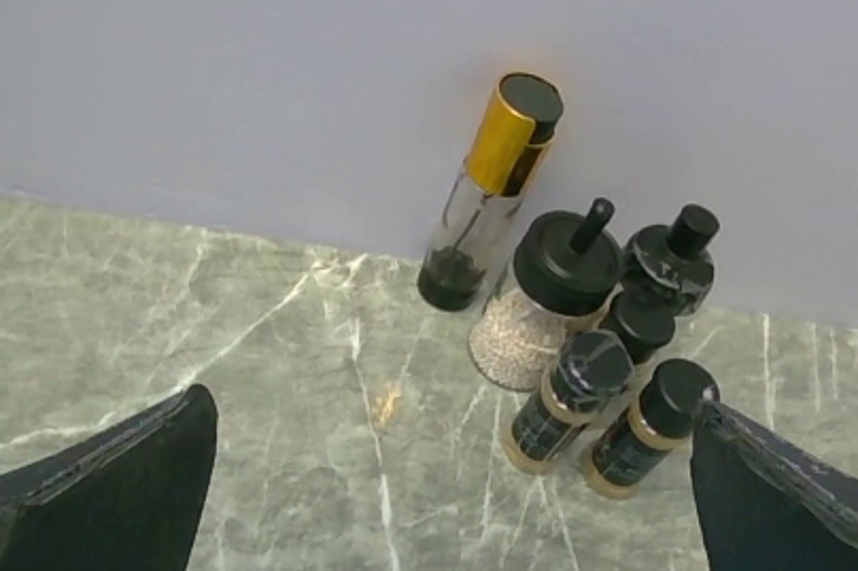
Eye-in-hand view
Seen from the camera, the black-capped jar near (659, 419) lies at a depth of 45.7 centimeters.
Relative to the camera, the gold-and-black cap near (521, 115) sits at a depth of 44.2 centimeters.
Width-wise, the black cap near (568, 260) comes in at 6.3 centimeters.
The black cap near (568, 260) sits 47.8 centimeters from the camera.
To fit around the gold-and-black cap near (521, 115), the fingers should spread 3.7 centimeters.
